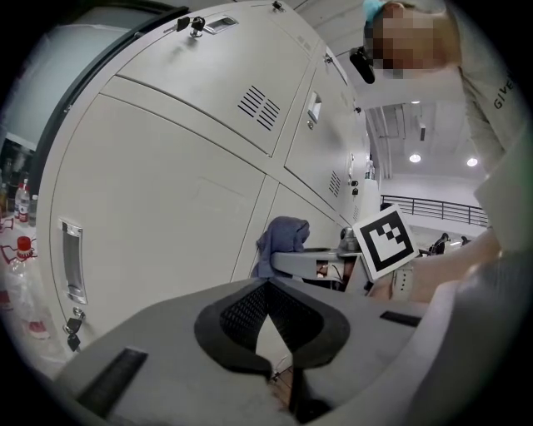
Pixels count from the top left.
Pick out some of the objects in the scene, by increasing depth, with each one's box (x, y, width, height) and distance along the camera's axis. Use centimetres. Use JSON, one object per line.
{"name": "blue cloth", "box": [252, 216, 58, 62], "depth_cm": 18.4}
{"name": "white metal locker", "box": [286, 62, 69, 150], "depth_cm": 28.1}
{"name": "white metal locker", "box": [338, 112, 28, 113], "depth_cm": 46.0}

